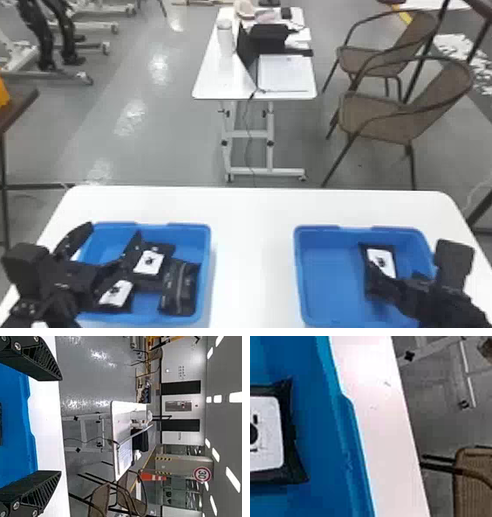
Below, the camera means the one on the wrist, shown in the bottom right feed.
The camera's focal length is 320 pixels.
| range to pixel 376,445 | 39.6 centimeters |
| pixel 394,422 range from camera | 42.9 centimeters |
| pixel 376,445 / pixel 440,382 distance | 178.6 centimeters |
| depth to pixel 342,346 | 37.9 centimeters |
| nearer the camera, pixel 397,470 or pixel 440,382 | pixel 397,470 |
| pixel 445,366 distance to camera | 218.1 centimeters |
| distance camera to pixel 427,363 | 201.8 centimeters |
